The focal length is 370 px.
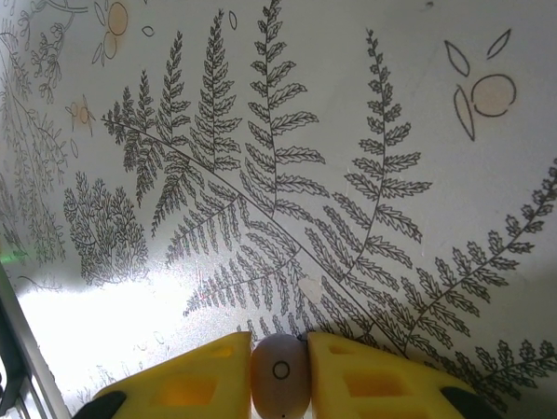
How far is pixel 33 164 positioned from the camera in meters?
0.191

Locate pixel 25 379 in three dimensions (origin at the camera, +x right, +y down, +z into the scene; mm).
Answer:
(-170, 114, 241)

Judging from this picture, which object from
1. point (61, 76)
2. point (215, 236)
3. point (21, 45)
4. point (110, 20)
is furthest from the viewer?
point (21, 45)

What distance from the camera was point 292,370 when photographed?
0.291ft

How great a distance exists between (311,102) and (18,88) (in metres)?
0.184

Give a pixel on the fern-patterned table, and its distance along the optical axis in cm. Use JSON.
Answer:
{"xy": [284, 174], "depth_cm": 9.4}

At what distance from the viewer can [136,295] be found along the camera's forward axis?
144 millimetres

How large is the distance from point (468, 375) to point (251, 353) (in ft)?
0.166

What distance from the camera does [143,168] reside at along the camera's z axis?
0.131m

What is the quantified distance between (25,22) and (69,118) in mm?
61

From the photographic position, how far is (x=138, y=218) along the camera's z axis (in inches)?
5.38

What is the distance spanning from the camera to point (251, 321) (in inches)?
4.22

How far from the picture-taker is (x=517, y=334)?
67 mm

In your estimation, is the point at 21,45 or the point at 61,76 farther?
the point at 21,45

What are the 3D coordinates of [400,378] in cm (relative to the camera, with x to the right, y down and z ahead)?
(2.3, 3.2, 6.8)

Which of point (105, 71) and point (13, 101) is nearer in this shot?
point (105, 71)

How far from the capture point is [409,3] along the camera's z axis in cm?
7.1

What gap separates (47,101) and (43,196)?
0.049 m

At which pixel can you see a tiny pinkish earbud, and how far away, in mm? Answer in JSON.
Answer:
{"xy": [278, 379], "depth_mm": 88}
